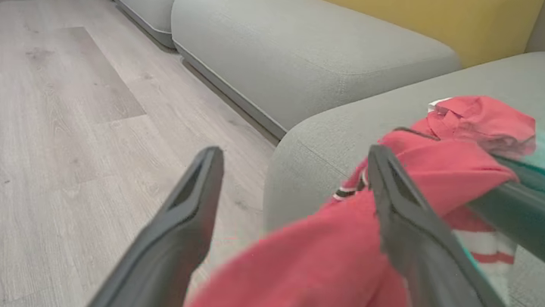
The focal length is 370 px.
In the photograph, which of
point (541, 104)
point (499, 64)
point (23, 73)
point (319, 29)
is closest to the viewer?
point (541, 104)

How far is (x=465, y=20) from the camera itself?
43.18 inches

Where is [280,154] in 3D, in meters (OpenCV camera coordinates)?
(0.014, 0.000, 0.655)

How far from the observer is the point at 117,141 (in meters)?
1.19

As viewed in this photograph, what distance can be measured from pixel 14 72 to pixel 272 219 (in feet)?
4.79

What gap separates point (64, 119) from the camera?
4.221 ft

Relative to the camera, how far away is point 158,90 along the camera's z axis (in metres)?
1.50

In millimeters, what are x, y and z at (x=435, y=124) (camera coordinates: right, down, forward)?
(222, -39, 489)

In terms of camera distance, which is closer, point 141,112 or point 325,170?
point 325,170

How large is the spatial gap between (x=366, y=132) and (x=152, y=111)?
95.9 centimetres

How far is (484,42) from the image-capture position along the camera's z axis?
1081 millimetres

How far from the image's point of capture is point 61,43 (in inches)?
74.79

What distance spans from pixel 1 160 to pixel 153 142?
40.1cm

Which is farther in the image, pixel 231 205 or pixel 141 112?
pixel 141 112

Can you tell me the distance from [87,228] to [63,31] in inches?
62.70

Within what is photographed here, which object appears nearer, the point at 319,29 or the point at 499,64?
the point at 499,64

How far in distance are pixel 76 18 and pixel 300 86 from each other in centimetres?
193.8

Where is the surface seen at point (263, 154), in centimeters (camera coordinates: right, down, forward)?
(-2.7, -0.1, 115.9)

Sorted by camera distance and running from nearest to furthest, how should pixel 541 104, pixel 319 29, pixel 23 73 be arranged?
pixel 541 104 → pixel 319 29 → pixel 23 73

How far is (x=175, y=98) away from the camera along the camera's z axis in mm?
1457

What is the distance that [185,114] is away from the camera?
134.7 cm

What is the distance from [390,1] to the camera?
1323mm

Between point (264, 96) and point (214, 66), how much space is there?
13.84 inches
